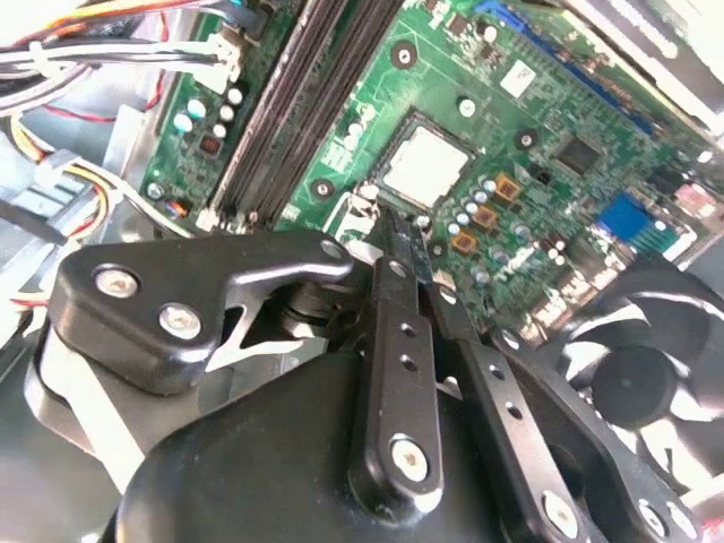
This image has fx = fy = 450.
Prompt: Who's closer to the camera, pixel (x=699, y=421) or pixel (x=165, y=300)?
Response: pixel (x=165, y=300)

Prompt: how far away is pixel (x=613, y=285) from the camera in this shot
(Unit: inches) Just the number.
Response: 8.4

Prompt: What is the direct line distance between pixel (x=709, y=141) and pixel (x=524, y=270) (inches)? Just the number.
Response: 5.0

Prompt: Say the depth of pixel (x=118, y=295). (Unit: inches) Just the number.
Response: 2.9

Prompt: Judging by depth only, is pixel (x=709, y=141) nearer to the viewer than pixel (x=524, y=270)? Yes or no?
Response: yes

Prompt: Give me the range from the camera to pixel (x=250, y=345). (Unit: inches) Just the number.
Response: 4.2

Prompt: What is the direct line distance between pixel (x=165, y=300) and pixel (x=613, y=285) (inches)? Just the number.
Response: 8.1

